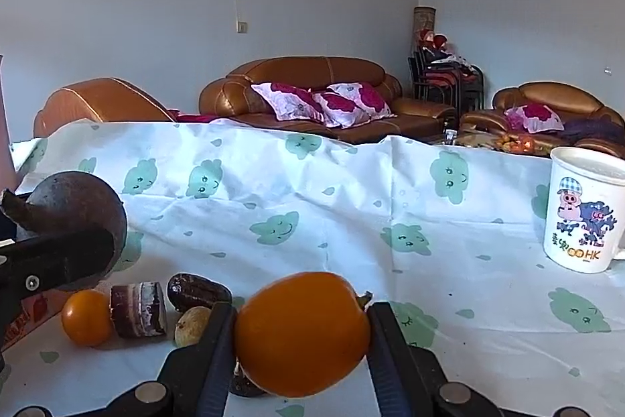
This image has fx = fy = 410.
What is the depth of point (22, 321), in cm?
22.2
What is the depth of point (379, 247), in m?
0.346
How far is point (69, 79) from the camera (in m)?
2.170
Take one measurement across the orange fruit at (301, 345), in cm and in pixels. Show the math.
Real size ~ 3.6 cm
Opposite edges: (300, 398), (303, 272)
Size in pixels = sqrt((303 - 300)**2 + (398 - 272)**2) = 126 px
